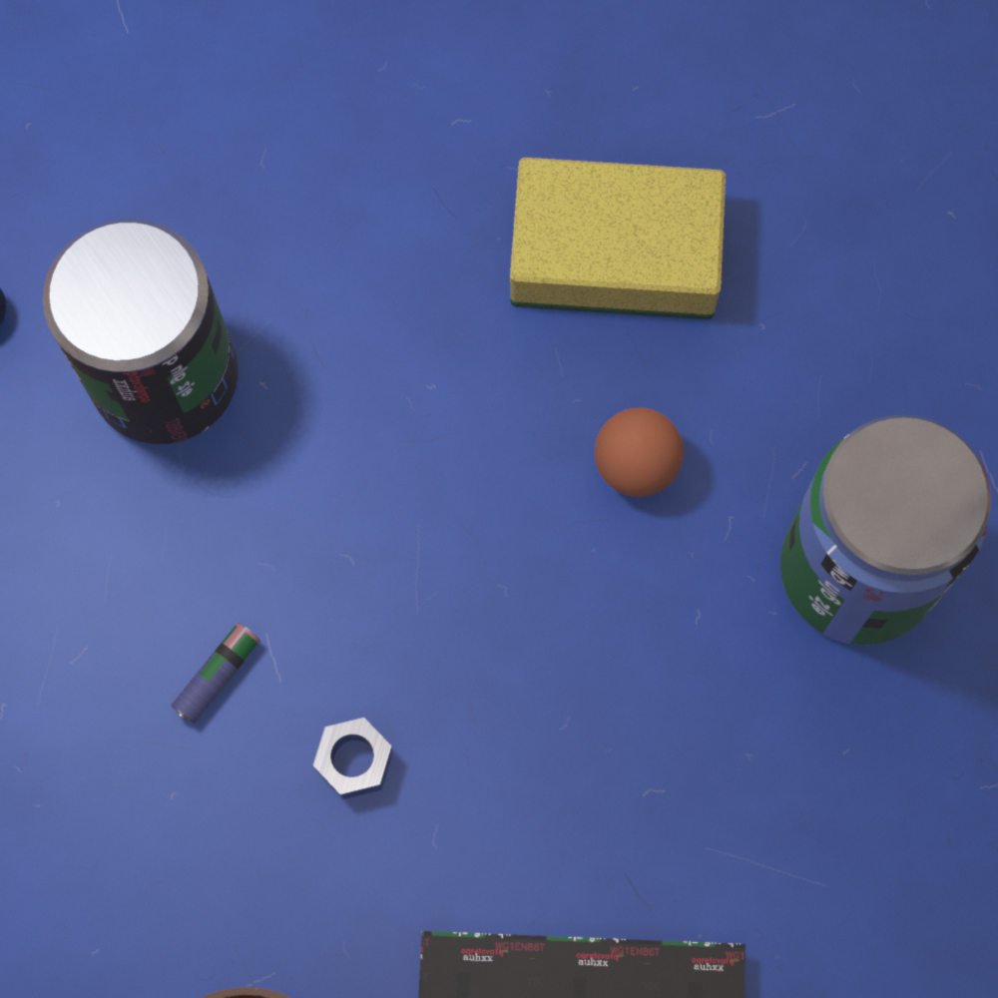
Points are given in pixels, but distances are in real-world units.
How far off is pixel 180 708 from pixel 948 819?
36.1 centimetres

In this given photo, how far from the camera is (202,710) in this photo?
0.935m

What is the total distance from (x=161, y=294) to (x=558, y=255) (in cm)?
20.0

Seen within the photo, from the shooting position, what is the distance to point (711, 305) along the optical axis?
98.2 centimetres

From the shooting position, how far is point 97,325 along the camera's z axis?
2.899ft

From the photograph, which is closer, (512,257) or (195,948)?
(195,948)

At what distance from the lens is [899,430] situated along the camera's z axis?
2.785 feet

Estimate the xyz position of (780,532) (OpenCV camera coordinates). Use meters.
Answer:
(0.137, 0.016, 0.968)

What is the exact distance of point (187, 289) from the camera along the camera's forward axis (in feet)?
2.915

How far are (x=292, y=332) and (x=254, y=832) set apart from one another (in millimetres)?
250

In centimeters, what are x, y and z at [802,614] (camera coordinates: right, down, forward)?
(14.4, 5.5, 94.4)

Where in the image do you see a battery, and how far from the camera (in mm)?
[216,673], 935 mm

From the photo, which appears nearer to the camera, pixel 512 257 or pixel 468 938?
pixel 468 938

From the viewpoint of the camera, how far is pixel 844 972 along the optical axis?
2.977ft

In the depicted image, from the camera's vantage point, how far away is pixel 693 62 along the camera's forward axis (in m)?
1.043

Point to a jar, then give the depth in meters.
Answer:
(885,529), 0.836 meters

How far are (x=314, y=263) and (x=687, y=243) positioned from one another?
0.189 metres

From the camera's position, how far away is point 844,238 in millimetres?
1013
